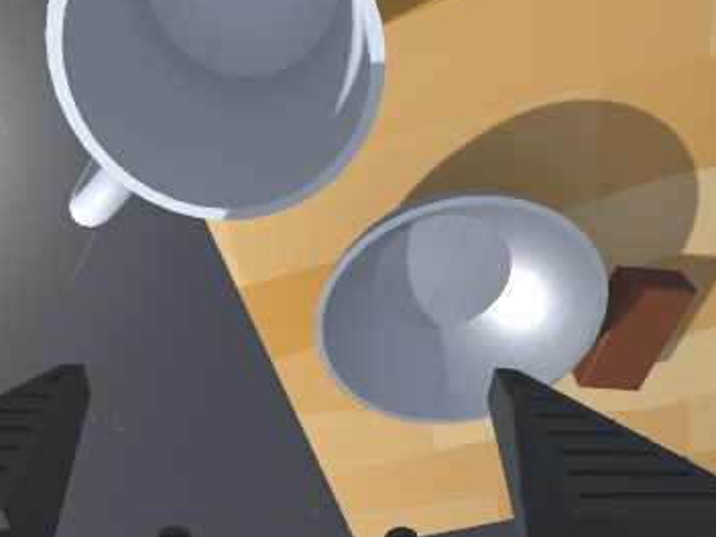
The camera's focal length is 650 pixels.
Comparing the block @ (635,326) and the surface at (234,446), the more distant object is the surface at (234,446).
In camera coordinates, the mug @ (214,64) has a depth of 22.4 cm.
The bowl @ (458,304) lies at roughly 29.2 cm from the camera.
